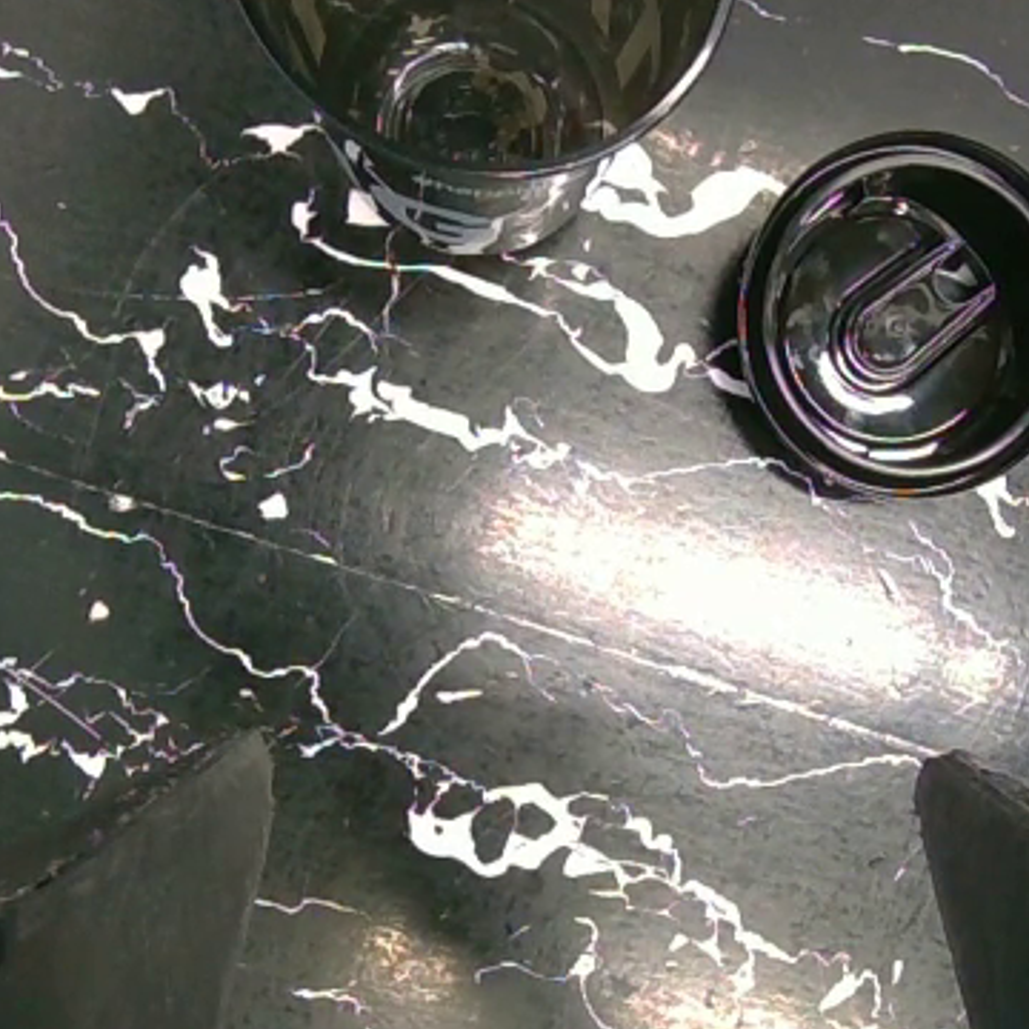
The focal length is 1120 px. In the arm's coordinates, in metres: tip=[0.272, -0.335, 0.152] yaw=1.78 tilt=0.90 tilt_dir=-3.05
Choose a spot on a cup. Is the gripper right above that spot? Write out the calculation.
Cup: pixel (475, 70)
Spot straight below the gripper: (523, 716)
Gap right in the picture ≈ -0.016 m
Gap up in the picture ≈ 0.163 m
Picture right, in the arm's axes = (cos(yaw), sin(yaw)) = (cos(1.78), sin(1.78)) = (-0.208, 0.978)
Picture up, in the arm's axes = (-sin(yaw), cos(yaw)) = (-0.978, -0.208)
Move = gap right · picture right + gap up · picture up = -0.016 · (-0.208, 0.978) + 0.163 · (-0.978, -0.208) = (-0.156, -0.050) m
Goal = tip + move = (0.272, -0.335) + (-0.156, -0.050) = (0.116, -0.385) m
Distance to move = √((-0.156)² + (-0.050)²) = 0.164 m
Lined up (within 0.02 m)? 0.164 ≥ 0.02, so no
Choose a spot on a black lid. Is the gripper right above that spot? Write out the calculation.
Black lid: pixel (913, 292)
Spot straight below the gripper: (523, 716)
Gap right in the picture ≈ 0.098 m
Gap up in the picture ≈ 0.112 m
Picture right, in the arm's axes = (cos(yaw), sin(yaw)) = (cos(1.78), sin(1.78)) = (-0.208, 0.978)
Picture up, in the arm's axes = (-sin(yaw), cos(yaw)) = (-0.978, -0.208)
Move = gap right · picture right + gap up · picture up = 0.098 · (-0.208, 0.978) + 0.112 · (-0.978, -0.208) = (-0.130, 0.073) m
Goal = tip + move = (0.272, -0.335) + (-0.130, 0.073) = (0.142, -0.262) m
Distance to move = √((-0.130)² + 0.073²) = 0.149 m
Lined up (within 0.02 m)? 0.149 ≥ 0.02, so no
